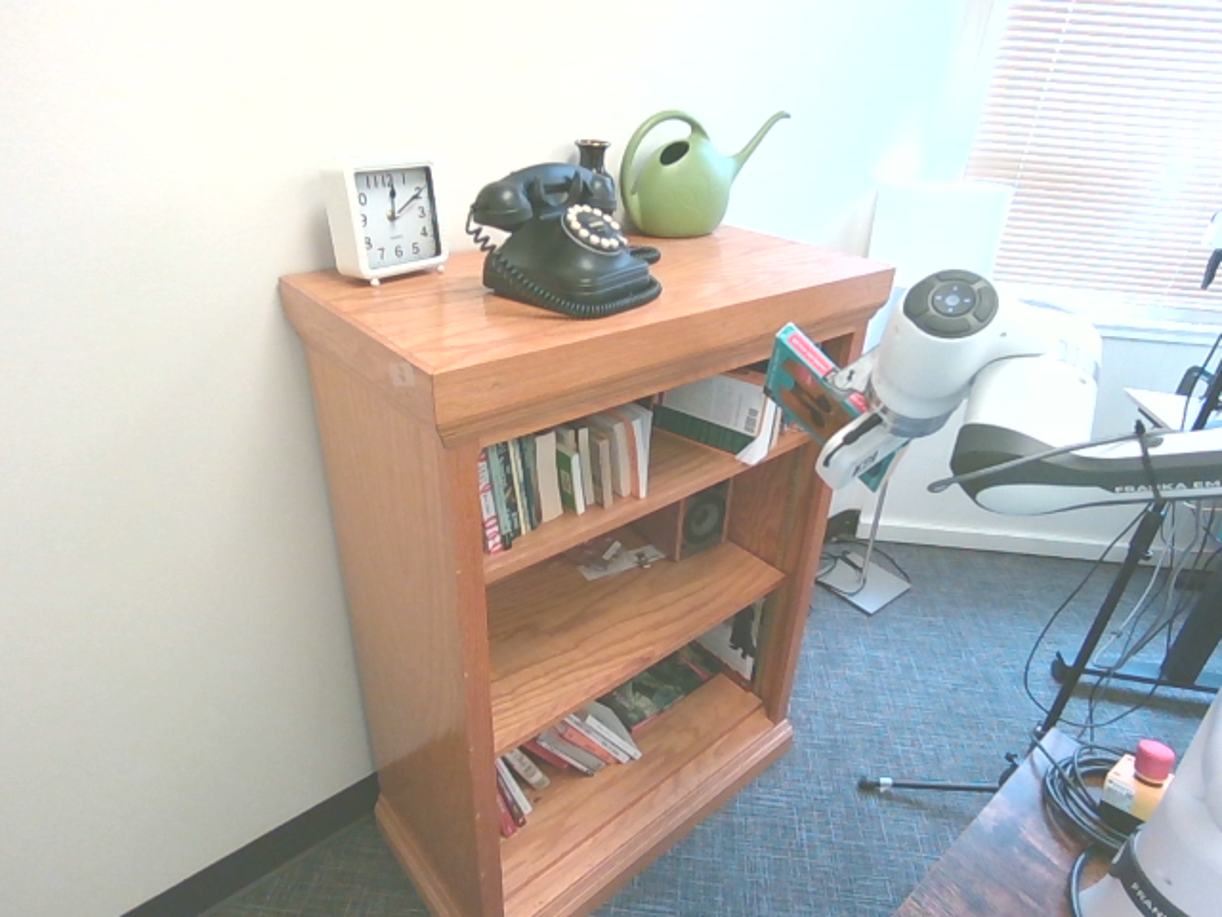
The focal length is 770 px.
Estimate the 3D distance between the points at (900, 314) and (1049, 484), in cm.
17.5
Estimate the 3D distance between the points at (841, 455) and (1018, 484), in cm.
19.6
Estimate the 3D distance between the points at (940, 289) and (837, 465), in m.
0.215
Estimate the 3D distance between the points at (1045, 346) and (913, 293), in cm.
11.0
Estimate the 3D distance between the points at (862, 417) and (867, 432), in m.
0.019
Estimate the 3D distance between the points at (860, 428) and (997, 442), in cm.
16.5
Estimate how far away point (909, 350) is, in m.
0.635
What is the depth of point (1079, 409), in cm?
60.5
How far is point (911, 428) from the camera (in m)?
0.737
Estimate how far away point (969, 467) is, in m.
0.615
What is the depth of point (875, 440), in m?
0.763
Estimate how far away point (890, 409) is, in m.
0.724
